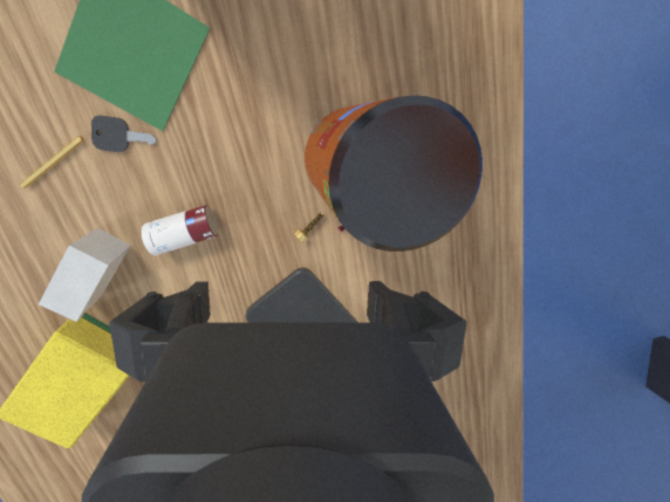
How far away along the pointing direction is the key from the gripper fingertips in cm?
8.6 centimetres
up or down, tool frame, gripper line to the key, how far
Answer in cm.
8.6 centimetres up
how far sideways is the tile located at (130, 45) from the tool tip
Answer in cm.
10.7 centimetres left
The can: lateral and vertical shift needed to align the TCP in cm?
4.9 centimetres right and 7.0 centimetres up
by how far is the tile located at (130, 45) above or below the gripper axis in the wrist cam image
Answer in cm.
14.4 centimetres up
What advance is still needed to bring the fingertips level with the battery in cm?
6.9 centimetres
